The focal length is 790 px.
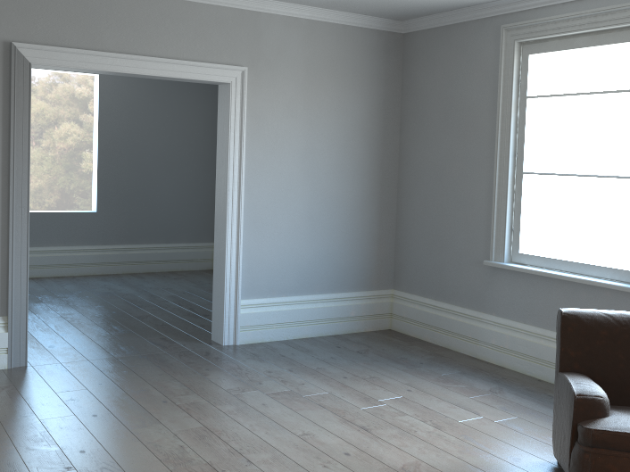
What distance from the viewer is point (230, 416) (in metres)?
4.63

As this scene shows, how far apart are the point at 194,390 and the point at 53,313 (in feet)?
9.27

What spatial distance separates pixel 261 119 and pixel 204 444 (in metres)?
2.96

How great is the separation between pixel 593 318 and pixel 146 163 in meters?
7.25

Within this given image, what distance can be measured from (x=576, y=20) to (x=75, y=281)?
638cm

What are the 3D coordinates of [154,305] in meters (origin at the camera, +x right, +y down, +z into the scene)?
(-1.58, 0.69, 7.96)

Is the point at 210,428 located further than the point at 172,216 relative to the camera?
No

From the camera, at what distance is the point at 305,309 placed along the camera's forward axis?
6671 millimetres

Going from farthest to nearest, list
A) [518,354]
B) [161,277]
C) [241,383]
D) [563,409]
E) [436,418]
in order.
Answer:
[161,277], [518,354], [241,383], [436,418], [563,409]

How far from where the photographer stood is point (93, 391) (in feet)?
16.6

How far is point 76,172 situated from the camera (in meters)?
11.9

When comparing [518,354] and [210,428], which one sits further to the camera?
[518,354]

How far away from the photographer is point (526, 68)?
5731 millimetres

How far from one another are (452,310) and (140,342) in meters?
2.52

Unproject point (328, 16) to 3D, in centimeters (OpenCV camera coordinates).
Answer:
(11, -182, 652)

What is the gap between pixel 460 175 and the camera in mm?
6343

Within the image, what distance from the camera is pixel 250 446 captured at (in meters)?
4.16

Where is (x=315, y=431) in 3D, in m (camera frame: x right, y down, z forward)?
(0.00, 1.08, 4.41)

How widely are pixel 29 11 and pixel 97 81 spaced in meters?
4.37

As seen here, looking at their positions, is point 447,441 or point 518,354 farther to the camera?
point 518,354

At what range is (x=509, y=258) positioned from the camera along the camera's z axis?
19.4 feet

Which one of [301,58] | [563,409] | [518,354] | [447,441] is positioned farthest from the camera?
[301,58]

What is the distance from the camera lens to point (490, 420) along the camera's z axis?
15.3 feet
